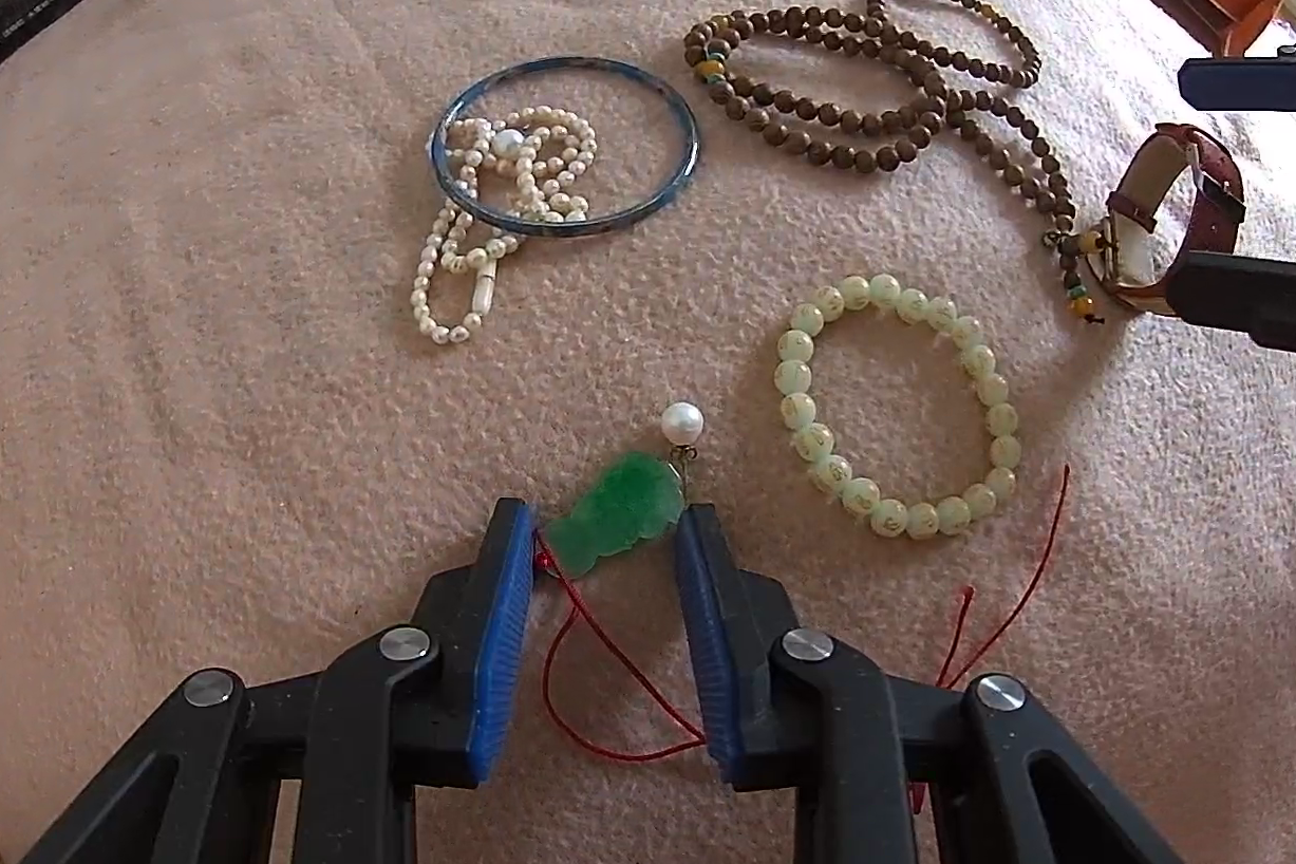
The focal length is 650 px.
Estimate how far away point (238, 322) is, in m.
0.144
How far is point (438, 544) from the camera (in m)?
0.120
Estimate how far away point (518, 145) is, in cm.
16.2
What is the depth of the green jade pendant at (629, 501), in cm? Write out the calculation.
Actual span ≈ 2.8 cm
Edges: (548, 544), (678, 476)
Span in pixels = √((678 - 548)² + (544 - 476)²) = 147 px
Distance from the camera = focal length · actual span / span in pixels = 650 · 2.8 / 147 = 12.4 cm
